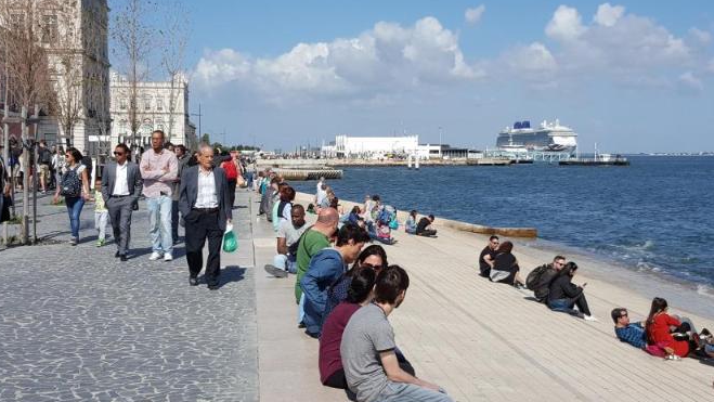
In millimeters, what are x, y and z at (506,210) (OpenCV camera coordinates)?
(9737, 641, 59726)

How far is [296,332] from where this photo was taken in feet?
27.6

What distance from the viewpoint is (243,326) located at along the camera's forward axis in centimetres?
931

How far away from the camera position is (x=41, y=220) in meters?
22.0

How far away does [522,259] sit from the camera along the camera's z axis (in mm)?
26173

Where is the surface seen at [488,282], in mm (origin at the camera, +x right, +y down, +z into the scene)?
(2658, 1647, 18594)

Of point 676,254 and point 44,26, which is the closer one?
point 44,26

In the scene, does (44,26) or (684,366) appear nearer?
(684,366)

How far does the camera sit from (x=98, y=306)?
10.3 meters

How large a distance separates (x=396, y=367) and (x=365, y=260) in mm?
1899

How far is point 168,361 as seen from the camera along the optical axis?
7.68 meters

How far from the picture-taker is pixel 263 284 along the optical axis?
38.8 feet

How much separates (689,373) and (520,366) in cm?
288

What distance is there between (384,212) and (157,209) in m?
13.2

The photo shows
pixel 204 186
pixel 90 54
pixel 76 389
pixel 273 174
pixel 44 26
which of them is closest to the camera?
pixel 76 389

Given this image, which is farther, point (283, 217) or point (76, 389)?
point (283, 217)

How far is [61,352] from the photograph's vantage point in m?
7.91

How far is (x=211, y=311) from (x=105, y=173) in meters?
5.29

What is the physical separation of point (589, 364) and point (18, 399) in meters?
7.01

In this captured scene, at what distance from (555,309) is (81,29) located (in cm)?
2306

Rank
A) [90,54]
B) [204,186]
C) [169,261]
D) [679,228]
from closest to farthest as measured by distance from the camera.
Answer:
[204,186] < [169,261] < [90,54] < [679,228]

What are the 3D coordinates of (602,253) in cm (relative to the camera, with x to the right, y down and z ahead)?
(899, 190, 3345)

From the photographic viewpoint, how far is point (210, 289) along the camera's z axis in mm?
11651
